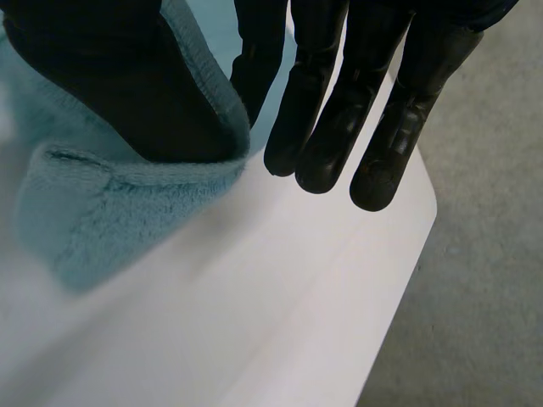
- How far apart, point to point, are the spot at pixel <527, 291> and the spot at pixel <519, 180>, in centimetres? Tell me briefly.
- About 23.0 centimetres apart.
- i need the depth for the spot at pixel <526, 18>
Measure in centimetres. Tell me briefly.
- Depth: 49.2 centimetres.
- Length of the straight line joining the spot at pixel <526, 18> and the spot at pixel <243, 348>, in centimetres? Answer in a sentence.
- I'd say 60.5 centimetres.
